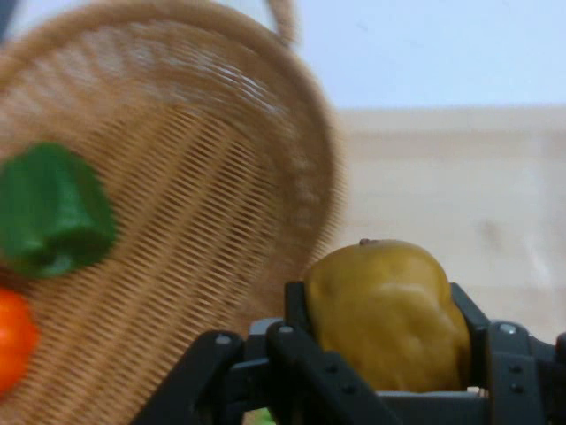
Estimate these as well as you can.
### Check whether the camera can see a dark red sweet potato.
no

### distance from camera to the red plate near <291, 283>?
not in view

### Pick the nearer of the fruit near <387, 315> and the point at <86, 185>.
the fruit near <387, 315>

